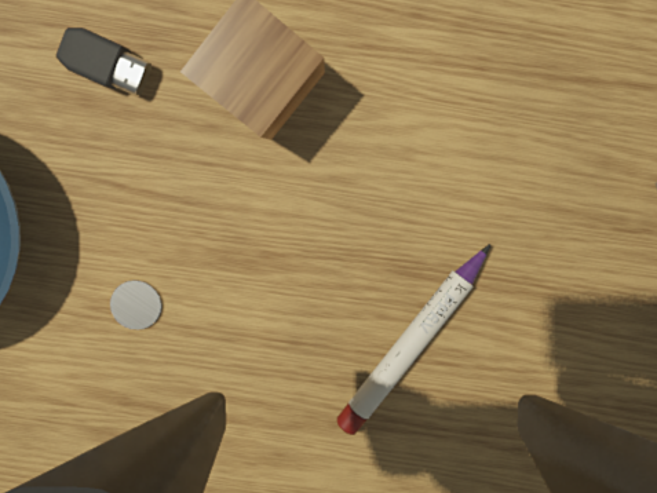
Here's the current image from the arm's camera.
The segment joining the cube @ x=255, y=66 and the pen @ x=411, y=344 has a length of 12.9 cm.
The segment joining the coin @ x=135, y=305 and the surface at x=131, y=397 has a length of 4.3 cm.
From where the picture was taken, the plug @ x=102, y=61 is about 20.8 cm away.
